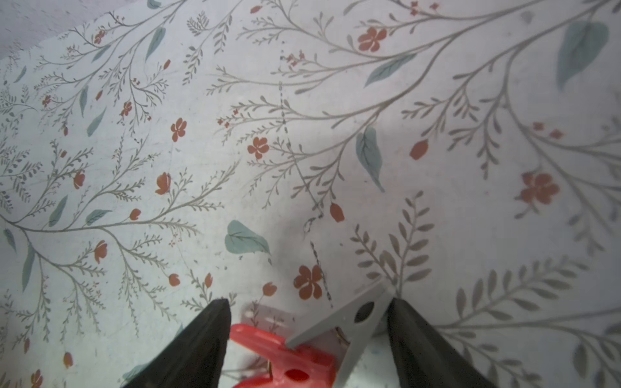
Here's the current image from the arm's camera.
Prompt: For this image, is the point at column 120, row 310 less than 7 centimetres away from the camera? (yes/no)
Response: No.

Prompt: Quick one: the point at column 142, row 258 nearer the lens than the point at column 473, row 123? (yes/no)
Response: No.

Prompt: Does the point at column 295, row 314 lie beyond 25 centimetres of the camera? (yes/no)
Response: No.

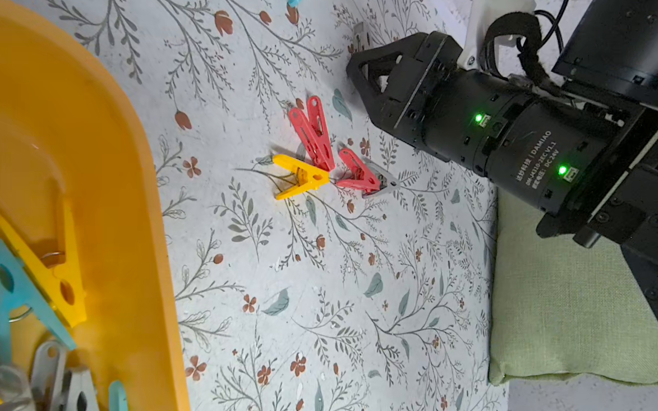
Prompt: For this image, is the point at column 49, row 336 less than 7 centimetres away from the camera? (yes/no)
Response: No.

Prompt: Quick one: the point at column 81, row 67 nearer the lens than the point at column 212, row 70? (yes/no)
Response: Yes.

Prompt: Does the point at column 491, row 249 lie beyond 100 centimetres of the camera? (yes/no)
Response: No.

